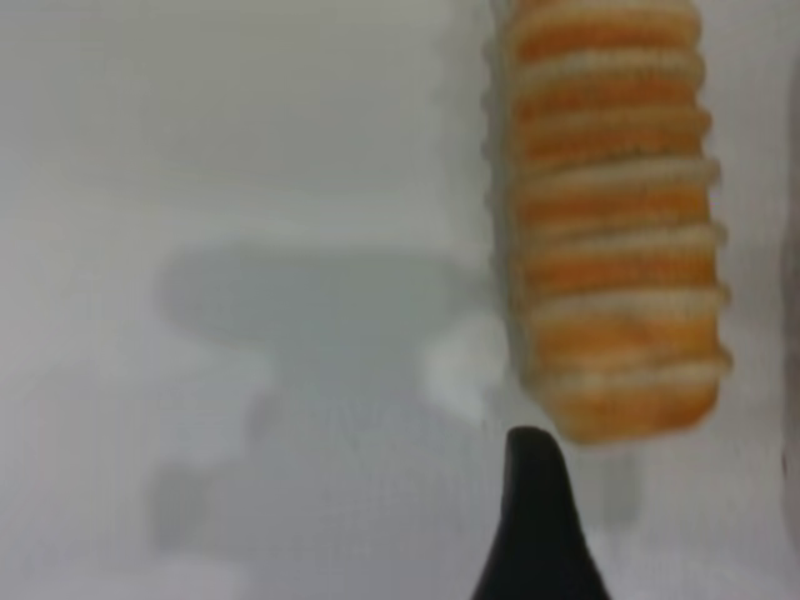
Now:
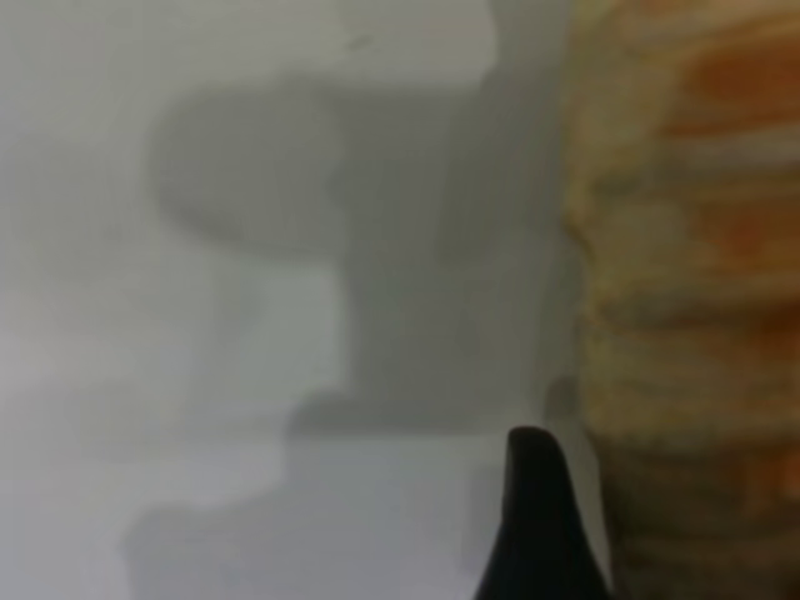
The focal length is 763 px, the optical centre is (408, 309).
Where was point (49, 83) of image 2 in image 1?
[322, 34]
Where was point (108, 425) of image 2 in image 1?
[332, 223]
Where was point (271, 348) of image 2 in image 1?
[424, 190]
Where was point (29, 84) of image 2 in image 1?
[312, 34]
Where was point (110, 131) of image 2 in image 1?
[351, 63]
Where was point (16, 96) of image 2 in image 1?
[304, 40]
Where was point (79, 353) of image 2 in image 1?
[321, 181]
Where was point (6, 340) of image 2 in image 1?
[283, 170]
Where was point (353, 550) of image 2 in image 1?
[460, 313]
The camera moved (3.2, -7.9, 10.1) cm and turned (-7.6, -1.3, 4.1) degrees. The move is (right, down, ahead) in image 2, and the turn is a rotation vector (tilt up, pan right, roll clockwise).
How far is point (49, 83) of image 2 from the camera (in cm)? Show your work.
In image 1: (322, 34)
Lens distortion: small
With the camera's turn undone = (322, 34) rotated by (7.6, 1.3, -4.1) degrees = (311, -79)
Parallax in x = 311 - 49 = 262 px
Pixels from centre = 311 - 408 = -97 px
Depth = (focal length · move right - pixels from centre · move ahead) / parallax = (763 · 3.2 - (-97) · 10.1) / 262 = (2441.6 - (-979.7)) / 262 = 3421.3 / 262 = 13.1 cm
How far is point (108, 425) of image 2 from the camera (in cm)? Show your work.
In image 1: (332, 223)
Lens distortion: small
With the camera's turn undone = (332, 223) rotated by (7.6, 1.3, -4.1) degrees = (338, 124)
Parallax in y = 124 - 425 = -301 px
Pixels from centre = 124 - 309 = -185 px
Depth = (focal length · move down - pixels from centre · move ahead) / parallax = (763 · (-7.9) - (-185) · 10.1) / (-301) = (-6027.7 - (-1868.5)) / (-301) = -4159.2 / (-301) = 13.8 cm
